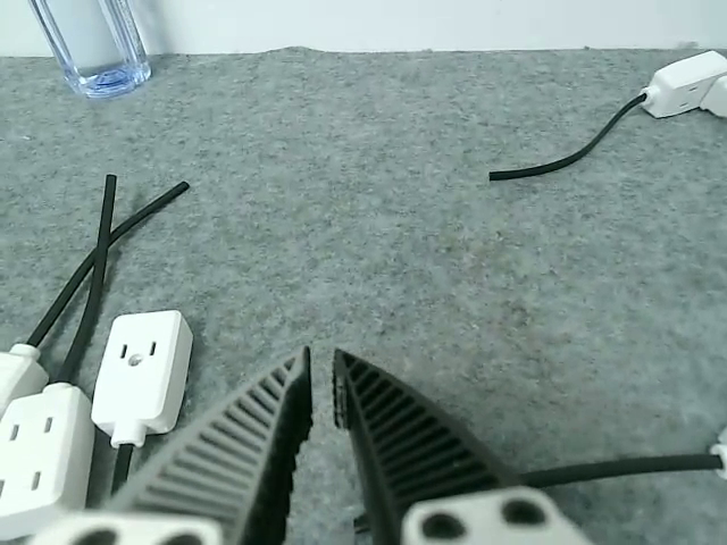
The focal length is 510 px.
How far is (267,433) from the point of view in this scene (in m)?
0.10

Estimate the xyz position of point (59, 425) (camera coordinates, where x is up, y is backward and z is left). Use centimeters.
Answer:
(-5.2, -17.6, 10.3)

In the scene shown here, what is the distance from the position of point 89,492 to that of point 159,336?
0.06m

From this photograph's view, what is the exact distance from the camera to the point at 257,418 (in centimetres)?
10.0

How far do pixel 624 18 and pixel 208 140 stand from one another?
0.988ft

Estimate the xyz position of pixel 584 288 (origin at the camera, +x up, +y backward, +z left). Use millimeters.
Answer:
(-6, -224, -98)

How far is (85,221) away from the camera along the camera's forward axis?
273 millimetres

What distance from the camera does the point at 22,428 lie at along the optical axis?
175 mm

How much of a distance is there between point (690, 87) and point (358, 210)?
0.690 feet

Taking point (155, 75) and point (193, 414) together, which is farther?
point (155, 75)

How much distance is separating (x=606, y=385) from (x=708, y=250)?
3.55 inches

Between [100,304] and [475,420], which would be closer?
[475,420]

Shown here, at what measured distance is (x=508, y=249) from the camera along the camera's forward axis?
0.801 feet

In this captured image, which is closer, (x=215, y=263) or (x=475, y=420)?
(x=475, y=420)

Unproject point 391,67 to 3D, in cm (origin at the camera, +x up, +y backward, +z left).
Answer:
(14.4, -35.6, -2.1)

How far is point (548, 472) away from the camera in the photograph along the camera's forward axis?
174 millimetres

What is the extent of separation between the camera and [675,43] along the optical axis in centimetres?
37.1

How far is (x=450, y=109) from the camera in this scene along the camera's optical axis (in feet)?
1.06

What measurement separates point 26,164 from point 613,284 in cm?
33.0

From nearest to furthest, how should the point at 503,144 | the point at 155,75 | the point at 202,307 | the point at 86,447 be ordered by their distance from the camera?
the point at 86,447 → the point at 202,307 → the point at 503,144 → the point at 155,75

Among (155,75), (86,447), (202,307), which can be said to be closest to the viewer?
(86,447)

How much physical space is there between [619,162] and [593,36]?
149 millimetres

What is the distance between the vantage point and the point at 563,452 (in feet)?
0.60
